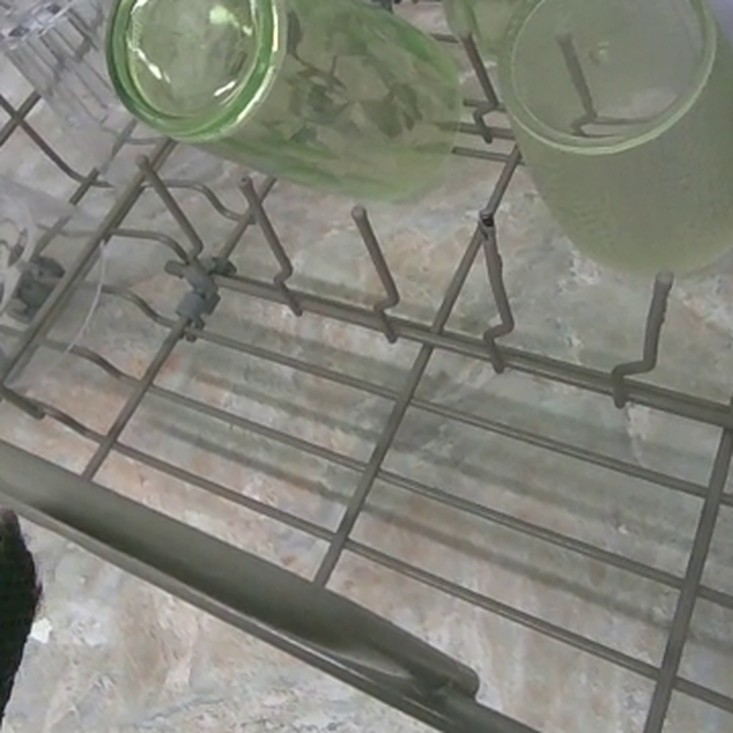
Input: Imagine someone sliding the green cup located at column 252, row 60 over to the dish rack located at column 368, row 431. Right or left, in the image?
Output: right
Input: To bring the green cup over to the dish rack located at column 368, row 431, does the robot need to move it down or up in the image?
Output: down
